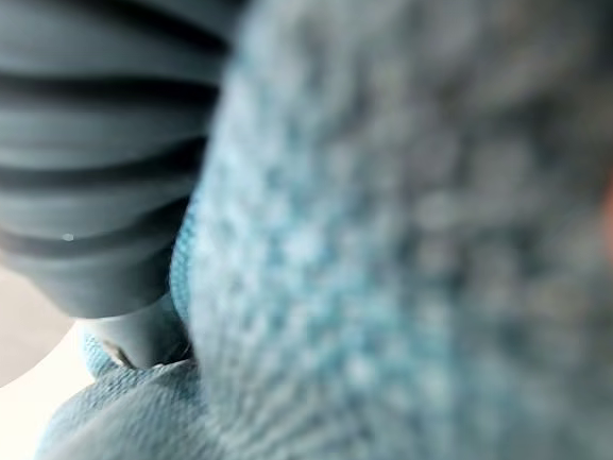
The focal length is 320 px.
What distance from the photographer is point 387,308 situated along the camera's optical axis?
0.07 meters

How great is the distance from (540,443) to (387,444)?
2.8 cm

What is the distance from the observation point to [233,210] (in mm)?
61

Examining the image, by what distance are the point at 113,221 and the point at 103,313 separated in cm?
3.7

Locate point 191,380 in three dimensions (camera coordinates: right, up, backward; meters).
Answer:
(-0.027, -0.035, -0.073)

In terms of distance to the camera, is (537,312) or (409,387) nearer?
(537,312)

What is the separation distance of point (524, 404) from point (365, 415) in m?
0.04

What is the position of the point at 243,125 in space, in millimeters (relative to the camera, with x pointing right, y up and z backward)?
(-10, 17, -54)

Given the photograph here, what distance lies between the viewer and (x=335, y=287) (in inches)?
2.93

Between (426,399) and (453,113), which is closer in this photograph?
(453,113)

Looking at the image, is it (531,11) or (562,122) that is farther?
(562,122)

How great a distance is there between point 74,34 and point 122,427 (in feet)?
0.23

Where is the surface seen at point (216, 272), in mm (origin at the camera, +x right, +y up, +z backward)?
(-18, -9, -65)

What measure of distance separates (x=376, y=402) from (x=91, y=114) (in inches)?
2.98

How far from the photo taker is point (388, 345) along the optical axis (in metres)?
0.07

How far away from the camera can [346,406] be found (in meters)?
0.07

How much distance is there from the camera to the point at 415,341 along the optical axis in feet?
0.21

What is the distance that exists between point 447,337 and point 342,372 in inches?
1.40

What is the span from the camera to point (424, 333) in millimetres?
50

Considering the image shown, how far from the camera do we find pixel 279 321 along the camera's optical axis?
59 mm

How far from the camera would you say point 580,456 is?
2.15 inches
